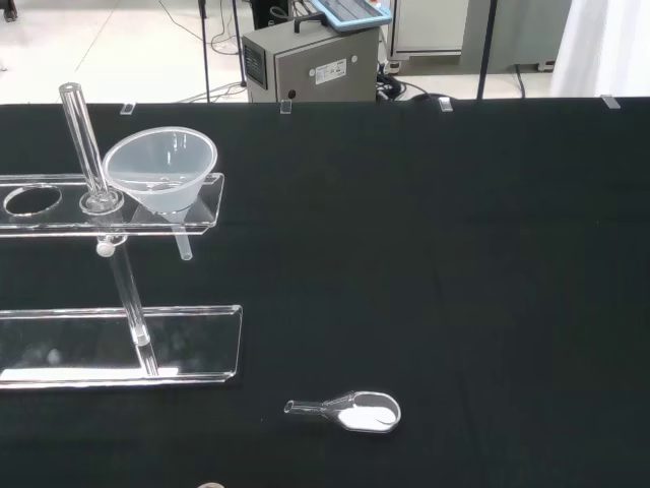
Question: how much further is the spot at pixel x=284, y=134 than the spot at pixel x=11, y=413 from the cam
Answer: 0.399 m

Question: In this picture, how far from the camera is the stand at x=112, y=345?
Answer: 0.639 m

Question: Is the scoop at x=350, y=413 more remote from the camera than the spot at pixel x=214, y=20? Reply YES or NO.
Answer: NO

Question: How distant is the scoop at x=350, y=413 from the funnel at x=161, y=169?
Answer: 0.275 m

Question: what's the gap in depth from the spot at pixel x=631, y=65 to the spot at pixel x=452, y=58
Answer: 0.994 m

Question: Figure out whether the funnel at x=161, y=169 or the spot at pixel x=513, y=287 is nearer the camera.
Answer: The funnel at x=161, y=169

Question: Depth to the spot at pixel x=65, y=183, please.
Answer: 0.526 m

